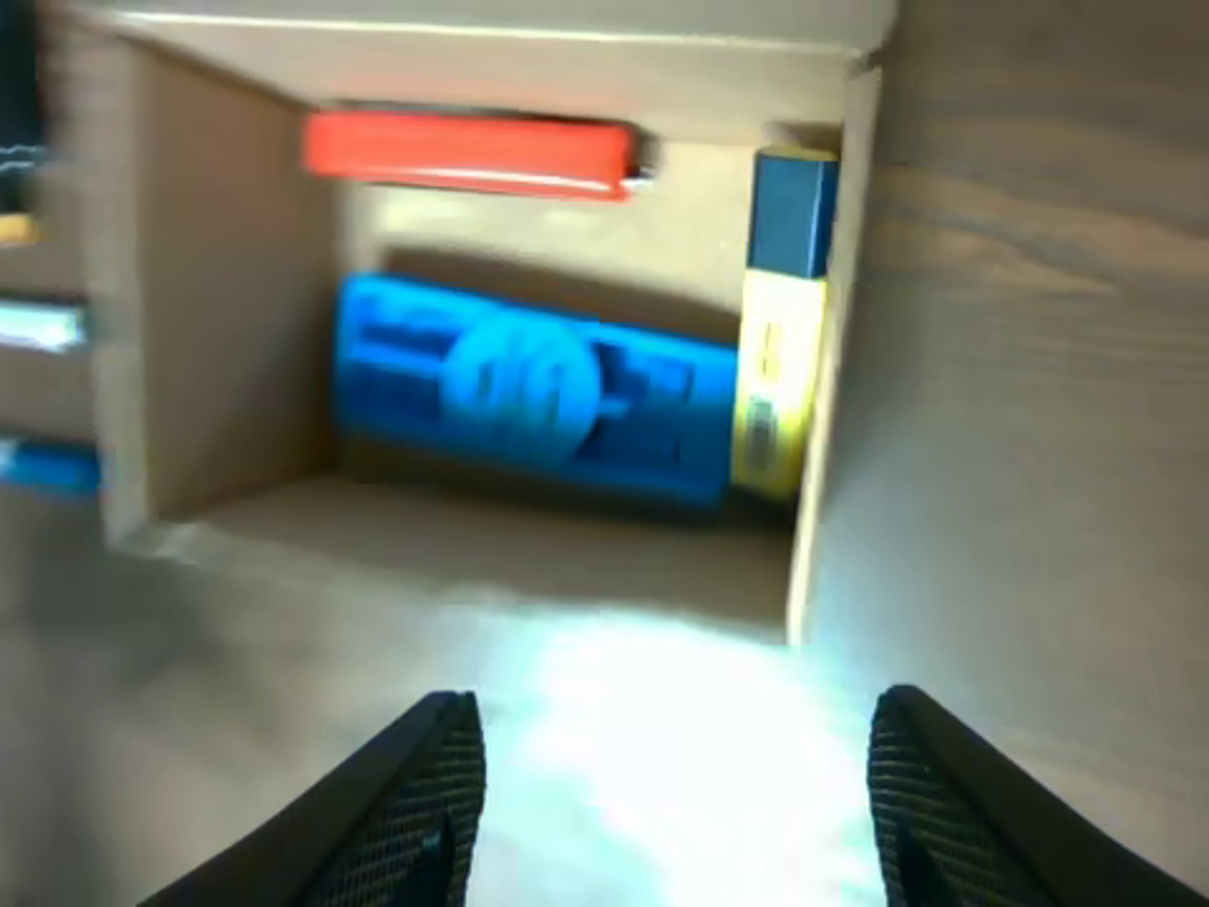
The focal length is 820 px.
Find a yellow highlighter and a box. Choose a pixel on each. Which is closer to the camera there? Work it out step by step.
Yellow highlighter: pixel (794, 172), depth ≈ 22.2 cm
Box: pixel (230, 238), depth ≈ 25.0 cm
Comparison: 22.2 < 25.0
Closer to the camera: yellow highlighter
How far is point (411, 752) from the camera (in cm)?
7.4
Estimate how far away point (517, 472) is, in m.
0.303
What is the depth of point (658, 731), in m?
0.317
